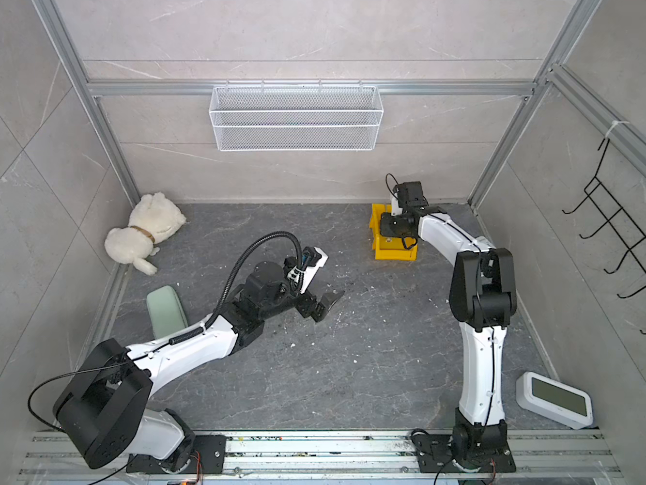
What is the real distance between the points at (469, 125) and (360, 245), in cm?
47.8
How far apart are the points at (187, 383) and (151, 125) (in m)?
0.727
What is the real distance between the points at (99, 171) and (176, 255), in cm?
33.5
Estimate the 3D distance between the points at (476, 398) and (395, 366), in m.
0.248
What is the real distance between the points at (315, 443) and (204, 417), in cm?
25.7
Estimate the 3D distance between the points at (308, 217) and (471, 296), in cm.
65.7
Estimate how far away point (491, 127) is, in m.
1.051
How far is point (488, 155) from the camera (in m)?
1.129
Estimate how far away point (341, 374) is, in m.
0.864
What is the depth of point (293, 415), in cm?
80.3
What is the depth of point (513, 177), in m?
1.080
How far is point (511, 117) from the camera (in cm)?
102.8
